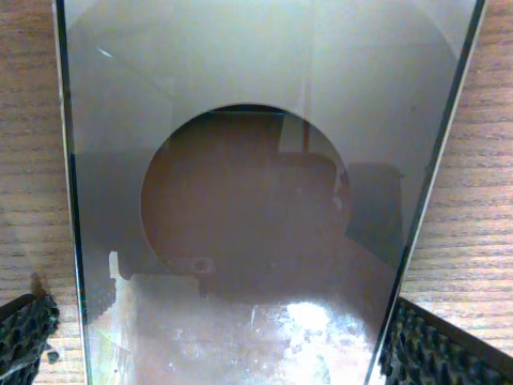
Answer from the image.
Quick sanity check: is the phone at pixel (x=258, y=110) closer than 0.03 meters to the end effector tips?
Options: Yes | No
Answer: No
